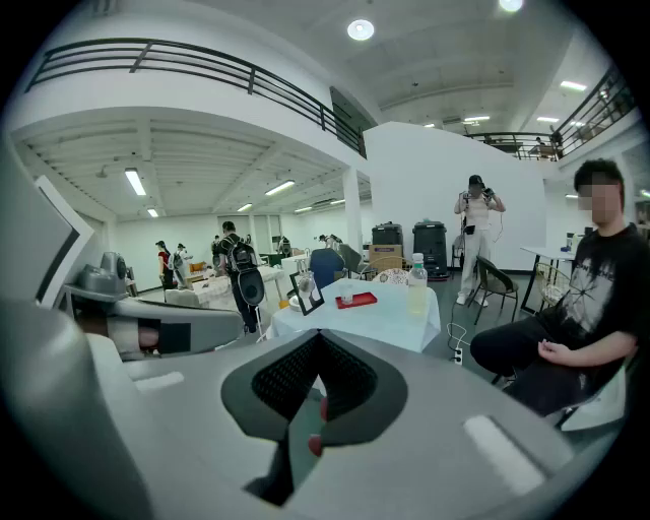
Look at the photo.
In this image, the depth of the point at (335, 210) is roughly 587 centimetres.
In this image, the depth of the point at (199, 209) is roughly 458 centimetres.
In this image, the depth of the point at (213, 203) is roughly 453 centimetres.
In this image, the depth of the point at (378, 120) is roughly 406 centimetres.
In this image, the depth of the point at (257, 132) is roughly 150 centimetres.
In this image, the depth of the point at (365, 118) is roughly 407 centimetres.
